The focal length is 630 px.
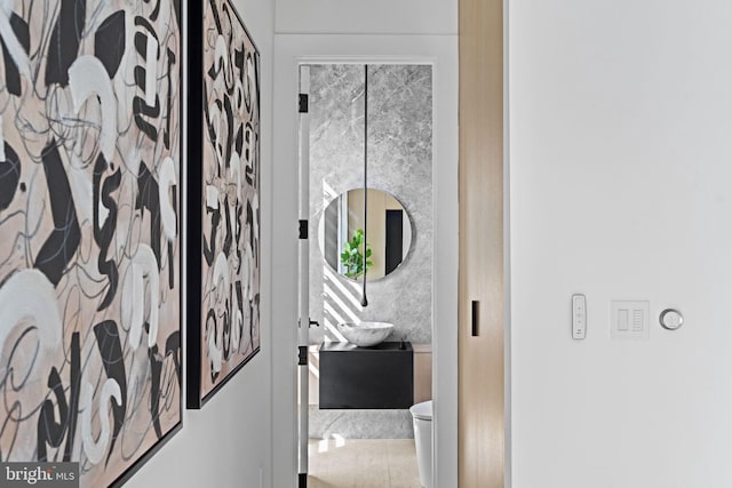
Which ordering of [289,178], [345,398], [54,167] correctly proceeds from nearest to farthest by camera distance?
[54,167]
[289,178]
[345,398]

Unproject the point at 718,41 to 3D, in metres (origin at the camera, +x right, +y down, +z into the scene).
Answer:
(1.08, -0.62, 1.92)

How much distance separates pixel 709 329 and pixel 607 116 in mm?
717

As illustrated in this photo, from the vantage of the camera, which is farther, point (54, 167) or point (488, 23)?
point (488, 23)

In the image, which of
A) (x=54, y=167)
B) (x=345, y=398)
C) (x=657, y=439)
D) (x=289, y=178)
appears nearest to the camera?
(x=54, y=167)

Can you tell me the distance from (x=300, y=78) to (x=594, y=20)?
163 cm

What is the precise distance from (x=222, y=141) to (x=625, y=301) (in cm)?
128

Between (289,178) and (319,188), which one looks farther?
(319,188)

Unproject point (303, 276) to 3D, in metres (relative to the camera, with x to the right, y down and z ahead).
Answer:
(-0.31, 0.16, 3.16)

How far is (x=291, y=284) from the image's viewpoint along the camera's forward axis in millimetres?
3080

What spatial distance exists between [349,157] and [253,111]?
2.20 m

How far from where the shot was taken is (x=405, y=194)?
4.58 m

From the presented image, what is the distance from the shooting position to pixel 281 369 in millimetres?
3064

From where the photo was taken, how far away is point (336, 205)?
181 inches

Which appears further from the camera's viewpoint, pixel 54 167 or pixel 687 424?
pixel 687 424

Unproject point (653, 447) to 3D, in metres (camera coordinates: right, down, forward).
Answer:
(0.86, 0.61, 1.88)

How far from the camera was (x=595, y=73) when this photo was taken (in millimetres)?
1930

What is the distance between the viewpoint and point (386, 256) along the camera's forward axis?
181 inches

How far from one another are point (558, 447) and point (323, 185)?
9.94 ft

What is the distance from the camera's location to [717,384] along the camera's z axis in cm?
189

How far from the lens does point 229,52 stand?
1883mm

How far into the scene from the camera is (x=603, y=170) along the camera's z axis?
6.30 feet

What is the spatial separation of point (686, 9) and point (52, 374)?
199cm
